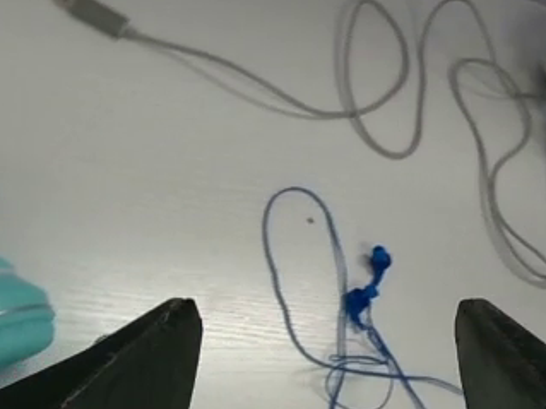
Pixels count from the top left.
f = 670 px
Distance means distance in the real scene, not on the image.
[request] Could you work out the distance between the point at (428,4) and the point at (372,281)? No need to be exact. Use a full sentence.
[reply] The direct distance between the point at (428,4) and the point at (372,281) works out to 31 centimeters.
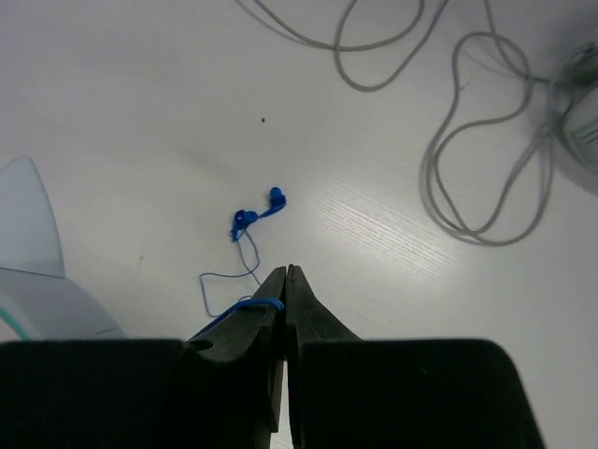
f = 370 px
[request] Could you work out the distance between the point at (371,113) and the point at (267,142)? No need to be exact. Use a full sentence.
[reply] The direct distance between the point at (371,113) and the point at (267,142) works out to 11 centimeters.
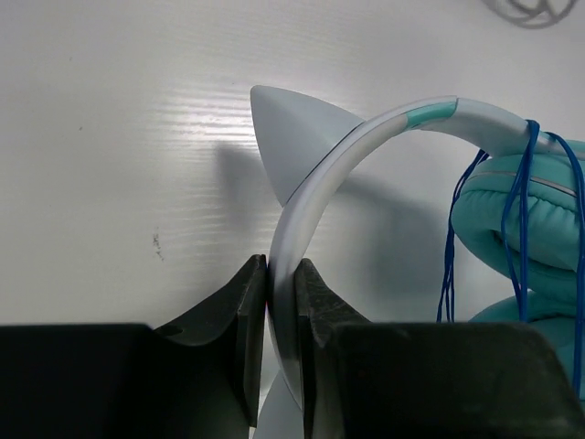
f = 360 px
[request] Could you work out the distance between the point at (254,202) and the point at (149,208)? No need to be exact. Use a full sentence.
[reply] The direct distance between the point at (254,202) and the point at (149,208) works out to 5 centimeters.
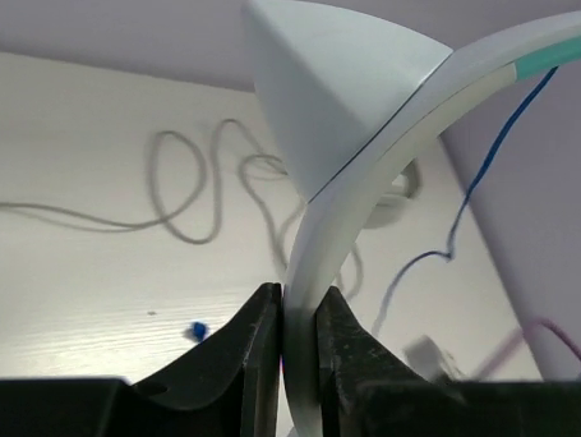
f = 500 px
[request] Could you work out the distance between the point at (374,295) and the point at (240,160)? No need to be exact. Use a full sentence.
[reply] The direct distance between the point at (374,295) and the point at (240,160) works out to 27 centimeters.
